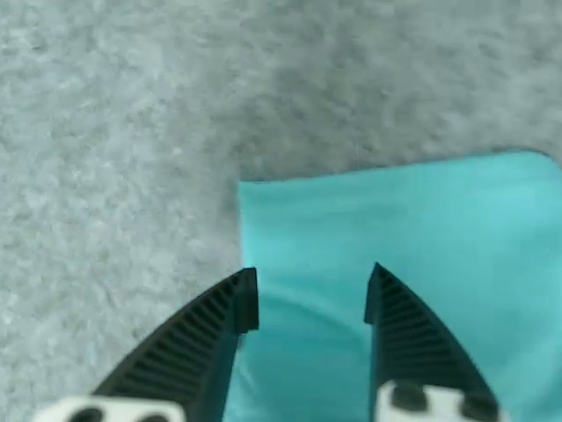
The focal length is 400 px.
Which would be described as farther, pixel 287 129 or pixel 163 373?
pixel 287 129

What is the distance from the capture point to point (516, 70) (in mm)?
145

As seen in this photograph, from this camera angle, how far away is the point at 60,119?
16.1 centimetres

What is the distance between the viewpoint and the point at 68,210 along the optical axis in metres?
0.163

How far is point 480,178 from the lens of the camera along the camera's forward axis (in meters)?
0.148

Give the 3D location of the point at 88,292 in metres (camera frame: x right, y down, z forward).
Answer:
(-0.080, 0.034, 0.165)

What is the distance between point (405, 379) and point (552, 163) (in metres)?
0.111

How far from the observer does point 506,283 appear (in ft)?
0.494

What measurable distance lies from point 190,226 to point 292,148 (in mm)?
51

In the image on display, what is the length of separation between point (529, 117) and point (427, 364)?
108 mm

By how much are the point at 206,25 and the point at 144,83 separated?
33 mm

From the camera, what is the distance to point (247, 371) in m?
0.162

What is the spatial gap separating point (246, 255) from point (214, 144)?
4.5 cm

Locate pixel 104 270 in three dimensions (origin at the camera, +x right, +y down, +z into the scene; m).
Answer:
(-0.073, 0.024, 0.164)

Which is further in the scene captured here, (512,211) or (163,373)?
(512,211)

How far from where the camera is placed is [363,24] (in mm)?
148

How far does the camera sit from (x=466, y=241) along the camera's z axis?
15.1cm

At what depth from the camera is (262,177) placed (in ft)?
0.509

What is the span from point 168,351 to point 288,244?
0.241 ft

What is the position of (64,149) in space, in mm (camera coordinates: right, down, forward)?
(-88, -25, 161)

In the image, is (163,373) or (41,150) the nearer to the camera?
(163,373)
